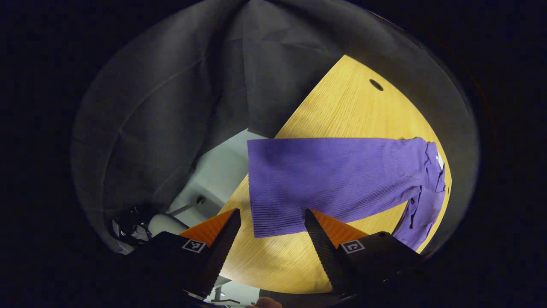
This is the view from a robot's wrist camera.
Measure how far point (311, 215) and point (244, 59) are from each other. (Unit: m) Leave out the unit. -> 0.632
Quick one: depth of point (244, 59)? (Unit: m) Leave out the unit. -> 0.426
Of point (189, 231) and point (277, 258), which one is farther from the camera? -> point (277, 258)
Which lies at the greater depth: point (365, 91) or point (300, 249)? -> point (365, 91)
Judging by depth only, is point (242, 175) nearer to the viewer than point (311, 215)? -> no
